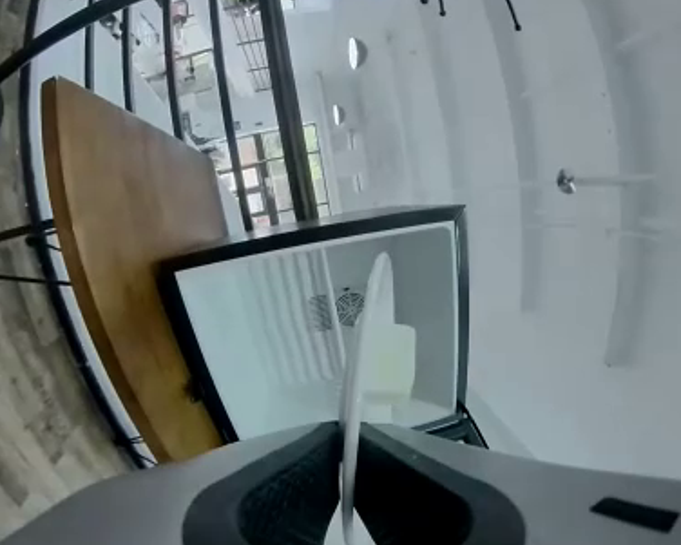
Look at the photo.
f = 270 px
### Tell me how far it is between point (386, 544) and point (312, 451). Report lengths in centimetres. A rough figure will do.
5 centimeters.

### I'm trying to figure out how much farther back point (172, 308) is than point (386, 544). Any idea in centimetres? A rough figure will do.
44 centimeters.

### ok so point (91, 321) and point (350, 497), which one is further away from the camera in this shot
Point (91, 321).

